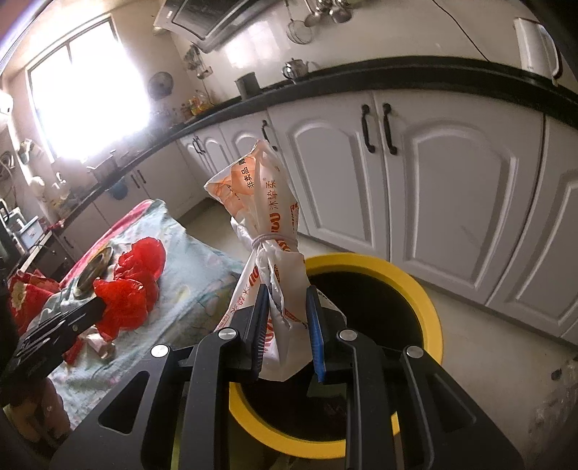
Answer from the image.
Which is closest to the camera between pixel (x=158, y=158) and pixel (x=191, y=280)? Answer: Pixel (x=191, y=280) is closer to the camera.
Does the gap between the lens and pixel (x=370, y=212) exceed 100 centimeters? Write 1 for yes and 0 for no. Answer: 0
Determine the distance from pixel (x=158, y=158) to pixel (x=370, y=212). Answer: It's about 161 centimeters.
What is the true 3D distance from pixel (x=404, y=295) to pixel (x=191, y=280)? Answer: Best guess: 30 centimeters.
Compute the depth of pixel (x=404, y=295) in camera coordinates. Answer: Around 25 centimeters.
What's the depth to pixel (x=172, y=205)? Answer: Roughly 166 centimeters.
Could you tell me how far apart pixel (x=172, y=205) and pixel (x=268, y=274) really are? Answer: Roughly 183 centimeters in a straight line.
